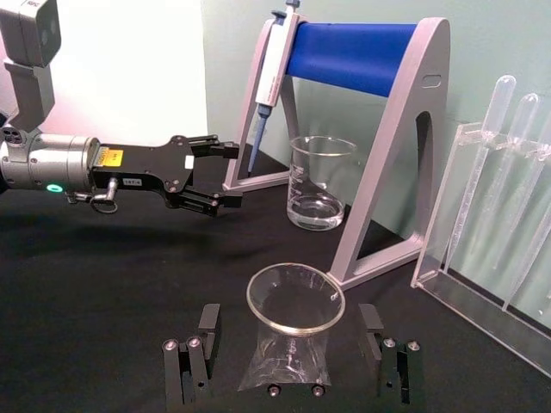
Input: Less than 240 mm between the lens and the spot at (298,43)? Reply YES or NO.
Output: NO
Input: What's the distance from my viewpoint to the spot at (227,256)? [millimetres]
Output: It's about 419 mm away.
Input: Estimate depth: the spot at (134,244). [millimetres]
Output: Maybe 433 mm.
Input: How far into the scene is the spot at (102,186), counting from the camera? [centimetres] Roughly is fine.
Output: Close to 34 cm.
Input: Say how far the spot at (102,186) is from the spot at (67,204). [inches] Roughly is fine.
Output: About 9 in apart.
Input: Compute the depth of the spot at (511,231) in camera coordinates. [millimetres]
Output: I'd estimate 349 mm.
